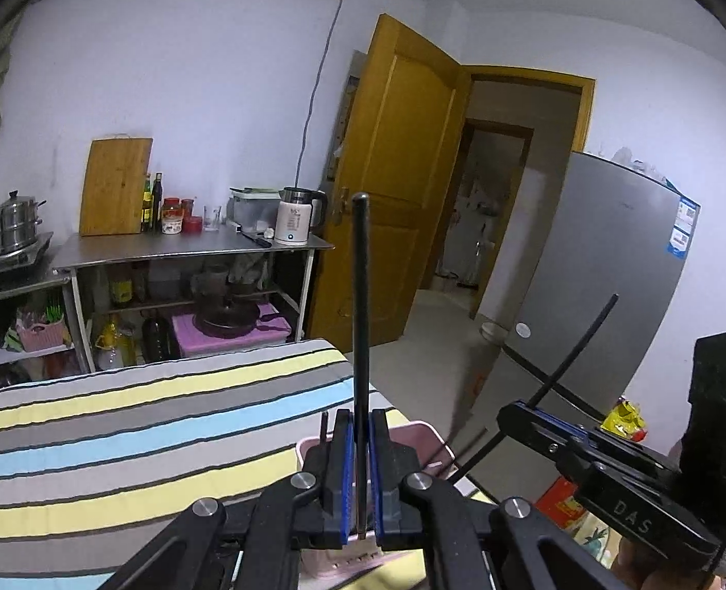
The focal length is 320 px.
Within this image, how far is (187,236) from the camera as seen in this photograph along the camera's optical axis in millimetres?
1203

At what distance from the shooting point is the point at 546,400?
3.144ft

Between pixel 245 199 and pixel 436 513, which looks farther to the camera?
pixel 245 199

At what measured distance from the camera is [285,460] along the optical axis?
38.0cm

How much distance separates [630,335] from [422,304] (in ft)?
7.813

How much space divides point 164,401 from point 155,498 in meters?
0.179

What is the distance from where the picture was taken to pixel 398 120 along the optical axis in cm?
146.0

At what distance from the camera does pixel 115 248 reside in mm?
932

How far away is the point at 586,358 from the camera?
0.850 m

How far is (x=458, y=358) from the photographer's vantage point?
2257mm

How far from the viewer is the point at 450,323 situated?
2.826 meters

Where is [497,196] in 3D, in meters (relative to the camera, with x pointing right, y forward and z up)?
(1.623, 3.499, 1.243)

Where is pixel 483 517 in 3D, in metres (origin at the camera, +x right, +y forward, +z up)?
(0.030, 0.059, -0.053)

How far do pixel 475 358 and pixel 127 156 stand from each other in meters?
2.543

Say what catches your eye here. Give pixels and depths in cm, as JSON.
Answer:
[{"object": "black chopstick", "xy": [361, 311], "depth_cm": 8.9}, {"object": "striped table", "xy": [110, 440], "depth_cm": 30.7}, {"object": "pink utensil holder", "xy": [418, 435], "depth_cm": 31.9}]

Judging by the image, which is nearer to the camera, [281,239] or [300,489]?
[300,489]

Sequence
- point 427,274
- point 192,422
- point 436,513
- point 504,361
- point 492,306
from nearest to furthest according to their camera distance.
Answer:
1. point 436,513
2. point 192,422
3. point 504,361
4. point 492,306
5. point 427,274

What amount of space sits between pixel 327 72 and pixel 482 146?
7.454 ft
